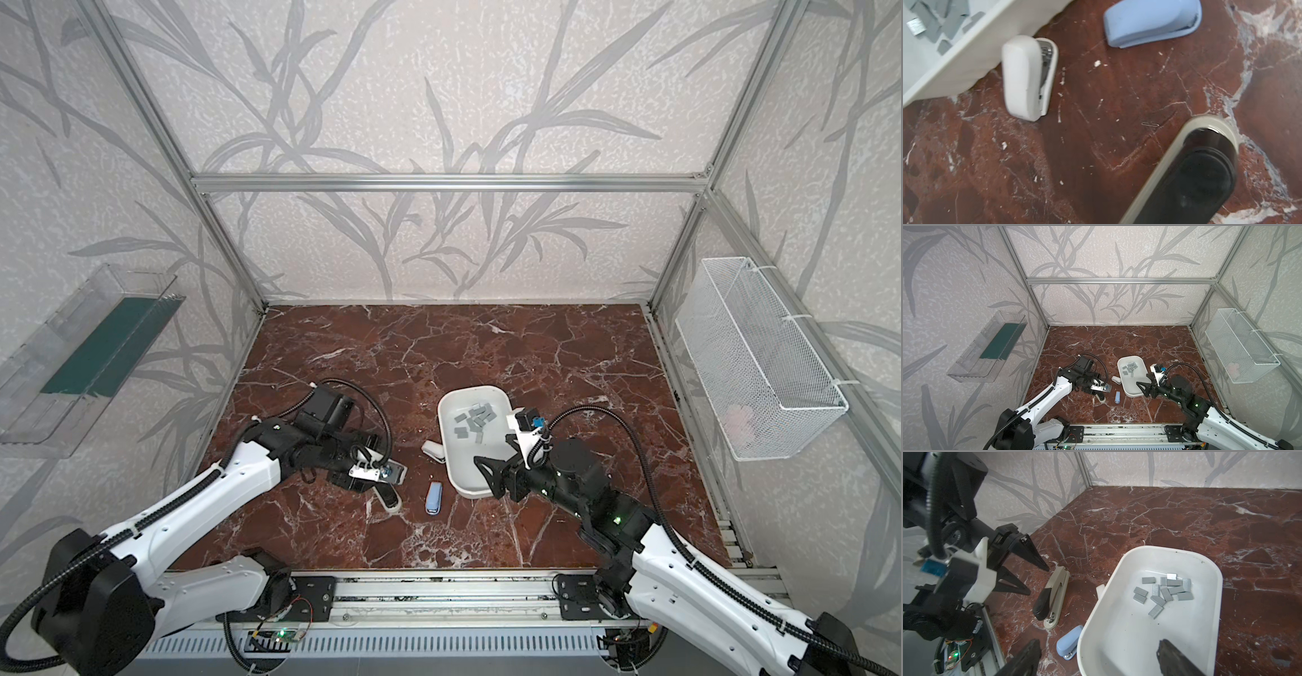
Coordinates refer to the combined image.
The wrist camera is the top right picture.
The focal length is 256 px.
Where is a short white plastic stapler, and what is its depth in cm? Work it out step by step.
Pixel: (1025, 77)
Endpoints: (1020, 118), (1032, 37)
Size in pixels = sqrt((1032 - 1020)**2 + (118 - 37)**2) = 82 px
Actual size ~ 5.7 cm
Depth = focal length * actual size / size in pixels = 256 * 5.7 / 82 = 17.8 cm
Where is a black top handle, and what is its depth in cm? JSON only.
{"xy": [1177, 189], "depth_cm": 12.4}
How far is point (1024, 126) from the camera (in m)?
0.225
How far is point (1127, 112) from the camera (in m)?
0.191
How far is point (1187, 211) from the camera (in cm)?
12.3
